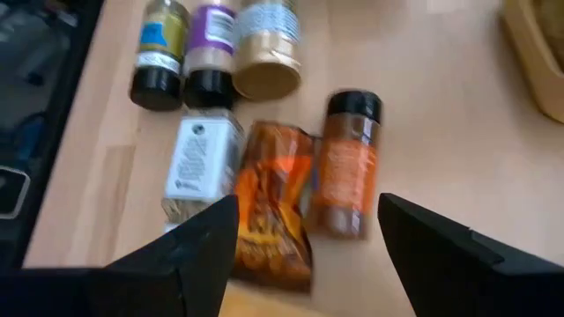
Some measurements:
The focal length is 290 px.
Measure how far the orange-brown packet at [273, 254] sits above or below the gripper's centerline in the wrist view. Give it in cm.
Down by 8.1 cm.
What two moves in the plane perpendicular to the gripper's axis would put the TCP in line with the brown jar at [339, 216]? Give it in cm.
Right by 2.7 cm, then down by 4.6 cm.
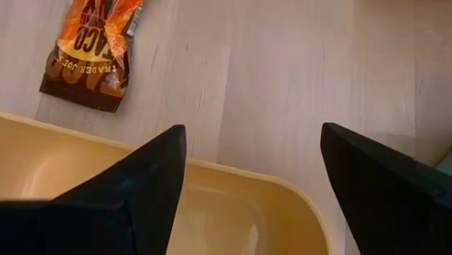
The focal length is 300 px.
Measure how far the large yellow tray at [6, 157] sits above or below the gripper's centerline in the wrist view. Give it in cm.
Down by 4.9 cm.
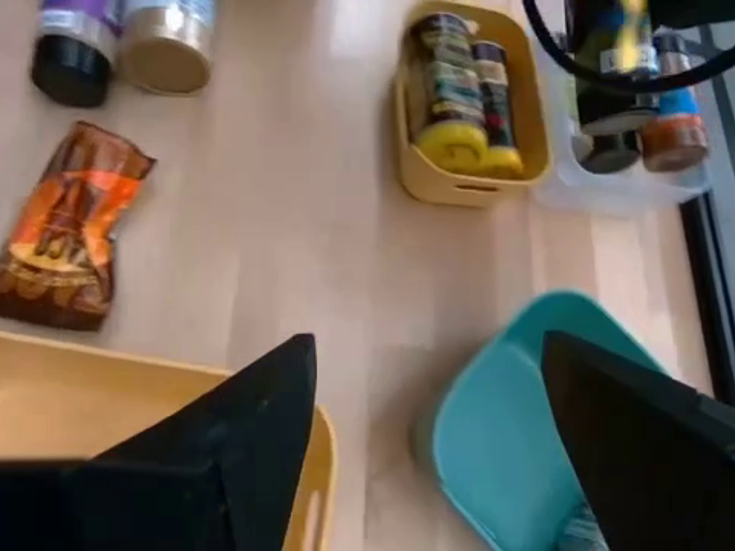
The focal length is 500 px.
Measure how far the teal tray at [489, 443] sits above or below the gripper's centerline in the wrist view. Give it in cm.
Down by 17.1 cm.
